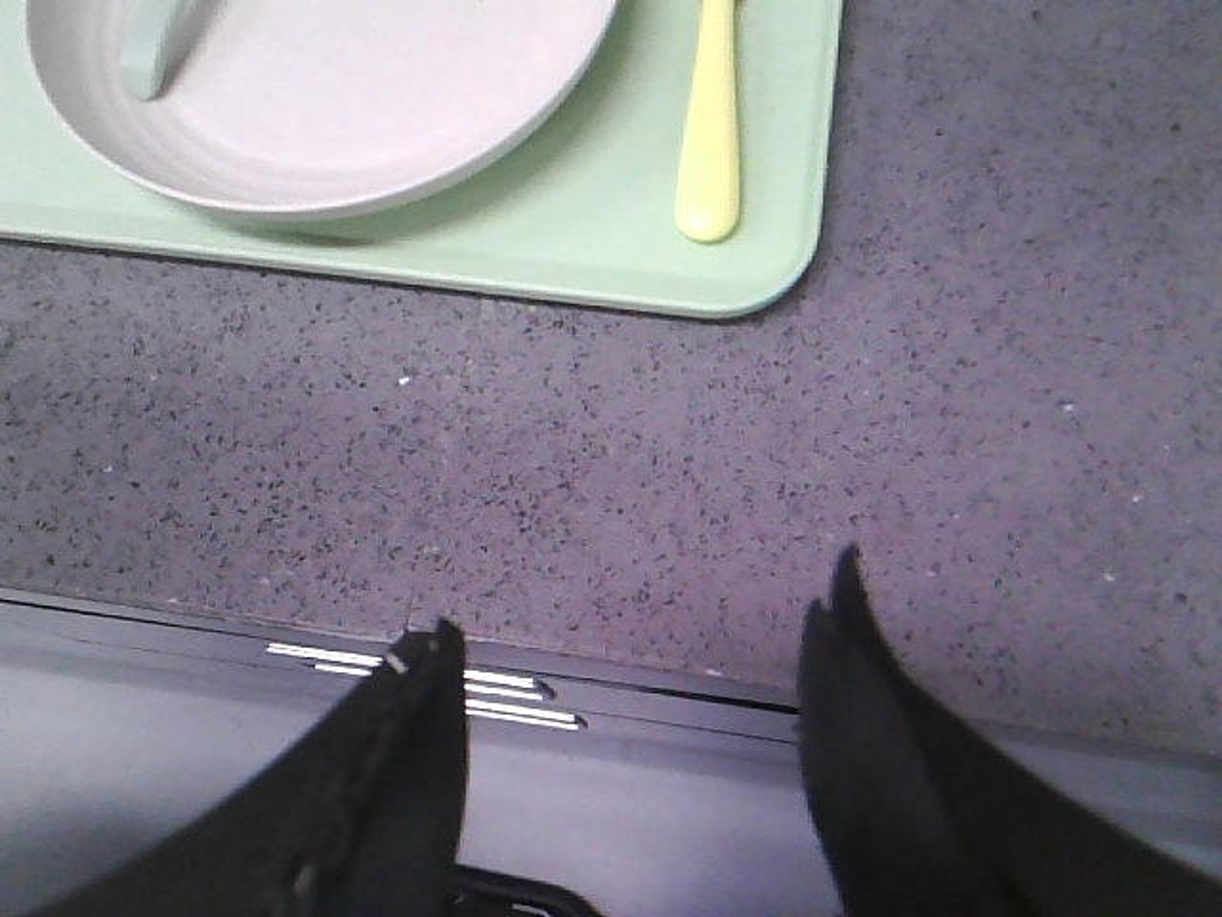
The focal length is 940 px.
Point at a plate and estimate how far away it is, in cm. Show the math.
Position in the image: (308, 109)
Opposite edges: (56, 109), (552, 109)
Size in the image = 552 - 56 = 496 px
Real size ≈ 17.6 cm
Distance = focal length · real size / size in the image = 940 · 17.6 / 496 = 33.4 cm
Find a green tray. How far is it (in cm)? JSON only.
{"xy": [566, 220], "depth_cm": 33.8}
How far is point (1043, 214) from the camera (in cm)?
32.8
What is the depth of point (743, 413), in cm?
31.0
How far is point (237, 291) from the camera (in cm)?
34.0
